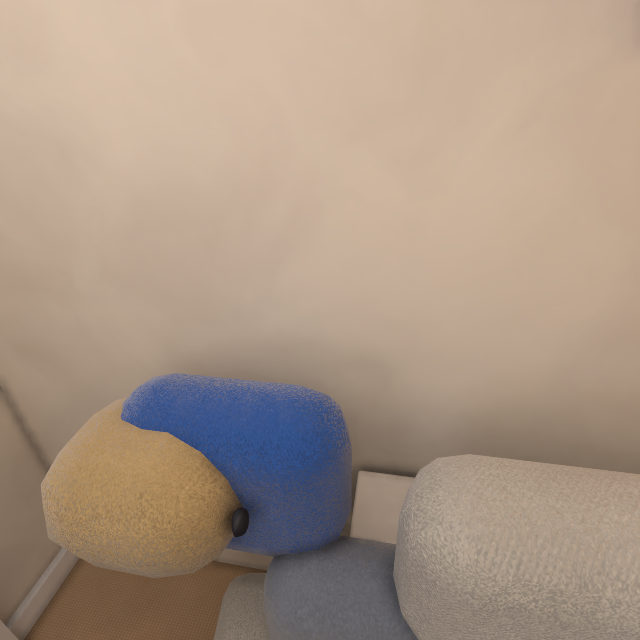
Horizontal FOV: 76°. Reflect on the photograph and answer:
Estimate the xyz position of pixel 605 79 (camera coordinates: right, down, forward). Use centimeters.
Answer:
(46.8, -39.5, 66.9)

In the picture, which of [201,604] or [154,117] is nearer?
[154,117]

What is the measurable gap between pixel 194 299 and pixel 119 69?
20.15 inches

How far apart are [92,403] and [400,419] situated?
39.45 inches

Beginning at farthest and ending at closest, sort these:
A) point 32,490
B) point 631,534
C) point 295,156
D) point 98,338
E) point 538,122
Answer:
point 32,490
point 98,338
point 295,156
point 538,122
point 631,534

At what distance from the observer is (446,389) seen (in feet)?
3.446

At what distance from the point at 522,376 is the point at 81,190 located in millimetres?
1138

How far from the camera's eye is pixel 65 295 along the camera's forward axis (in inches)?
44.51

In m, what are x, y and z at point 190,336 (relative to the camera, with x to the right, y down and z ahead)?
(-0.356, 0.045, 1.121)

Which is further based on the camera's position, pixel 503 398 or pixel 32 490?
pixel 32 490

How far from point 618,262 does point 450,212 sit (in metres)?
0.346

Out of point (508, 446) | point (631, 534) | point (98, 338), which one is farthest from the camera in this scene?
point (98, 338)

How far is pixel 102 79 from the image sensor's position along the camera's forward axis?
818 millimetres

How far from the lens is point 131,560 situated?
717mm

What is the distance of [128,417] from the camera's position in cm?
81.9

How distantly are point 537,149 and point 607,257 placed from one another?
0.874 feet

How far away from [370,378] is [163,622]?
52.03 inches

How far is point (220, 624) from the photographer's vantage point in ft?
3.687

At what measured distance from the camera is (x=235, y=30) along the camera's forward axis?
0.731 metres

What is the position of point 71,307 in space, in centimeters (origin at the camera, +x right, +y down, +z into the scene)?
(-70.1, -3.5, 114.9)

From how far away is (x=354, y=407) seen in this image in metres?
1.142

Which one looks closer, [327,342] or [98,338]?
[327,342]

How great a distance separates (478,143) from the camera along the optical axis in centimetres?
75.1
